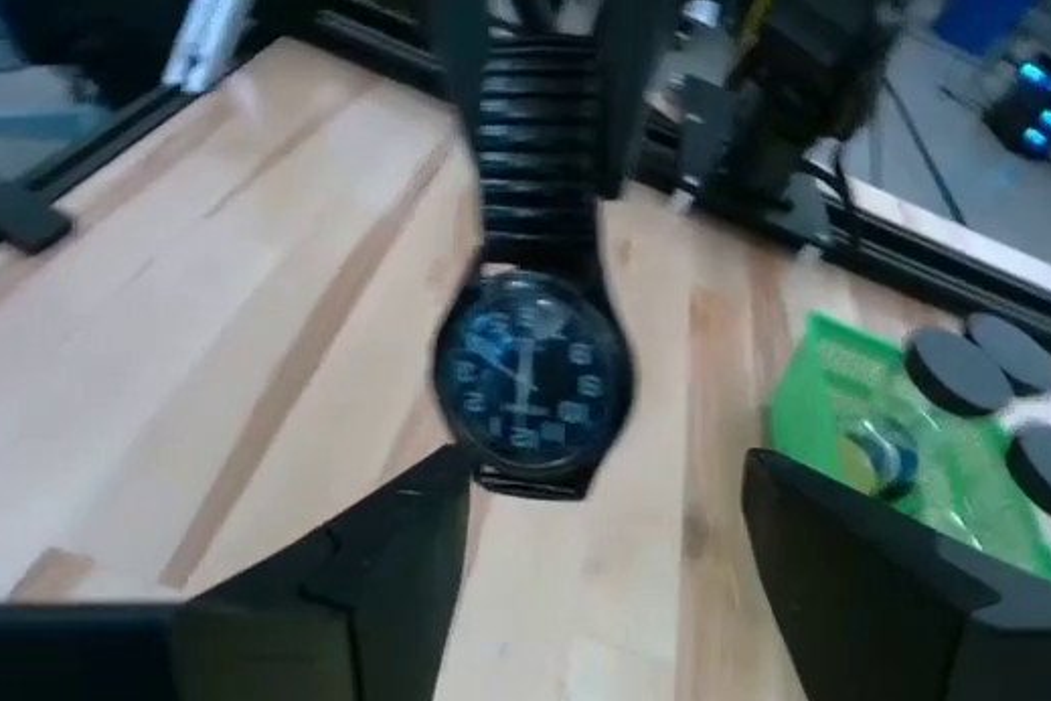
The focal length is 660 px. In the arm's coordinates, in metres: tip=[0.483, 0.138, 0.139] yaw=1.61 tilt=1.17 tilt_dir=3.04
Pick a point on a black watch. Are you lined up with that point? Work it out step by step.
Black watch: pixel (527, 379)
Where the gripper would land if it went straight down: (593, 493)
Gap right in the image ≈ -0.017 m
Gap up in the image ≈ 0.011 m
Image right, in the arm's axes = (cos(yaw), sin(yaw)) = (cos(1.61), sin(1.61)) = (-0.039, 0.999)
Image up, in the arm's axes = (-sin(yaw), cos(yaw)) = (-0.999, -0.039)
Move = gap right × image right + gap up × image up = -0.017 × (-0.039, 0.999) + 0.011 × (-0.999, -0.039) = (-0.010, -0.017) m
Target = tip + move = (0.483, 0.138) + (-0.010, -0.017) = (0.473, 0.121) m
Distance to move = √((-0.010)² + (-0.017)²) = 0.01972 m
Lined up (within 0.02 m)? 0.01972 < 0.02, so yes
